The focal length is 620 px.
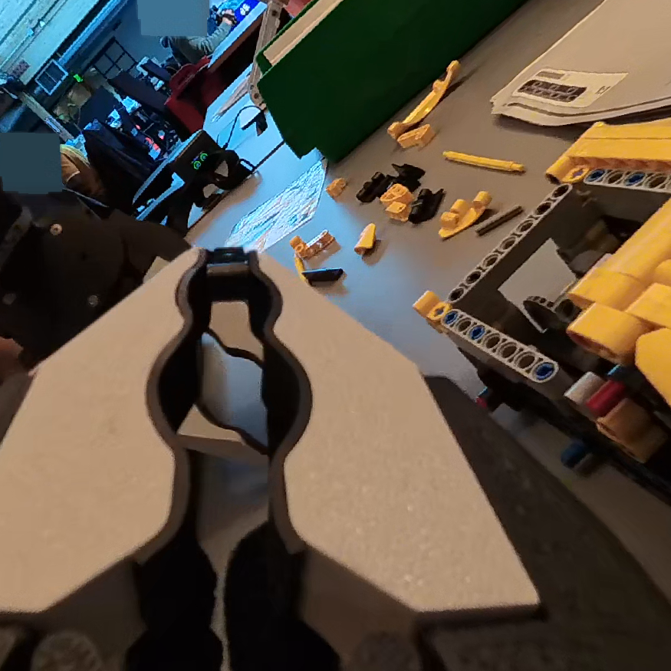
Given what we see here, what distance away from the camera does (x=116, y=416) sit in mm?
84

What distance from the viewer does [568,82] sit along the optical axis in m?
0.363

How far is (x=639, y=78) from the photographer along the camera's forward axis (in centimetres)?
31.7

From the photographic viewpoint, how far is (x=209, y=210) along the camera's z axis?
31.47 inches

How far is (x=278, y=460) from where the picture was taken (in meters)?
0.082

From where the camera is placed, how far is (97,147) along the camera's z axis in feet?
13.982

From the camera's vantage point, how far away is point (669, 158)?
0.625 feet
